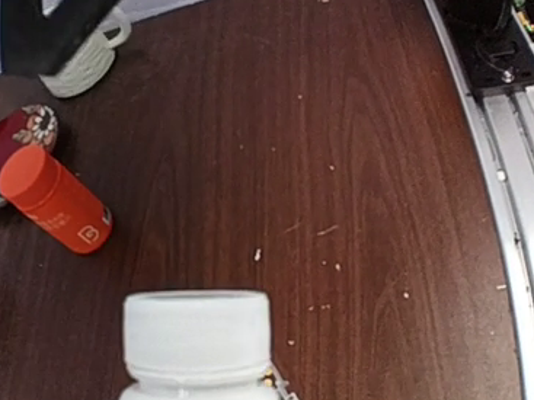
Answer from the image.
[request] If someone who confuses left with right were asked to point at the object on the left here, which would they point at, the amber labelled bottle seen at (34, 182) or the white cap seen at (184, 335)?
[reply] The white cap.
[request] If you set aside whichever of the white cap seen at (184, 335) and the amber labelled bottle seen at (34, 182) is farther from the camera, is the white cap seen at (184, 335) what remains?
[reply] Yes.
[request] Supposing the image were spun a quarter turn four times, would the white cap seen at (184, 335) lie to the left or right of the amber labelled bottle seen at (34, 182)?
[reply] Right.
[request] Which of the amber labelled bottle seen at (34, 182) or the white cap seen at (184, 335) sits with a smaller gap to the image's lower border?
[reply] The white cap.
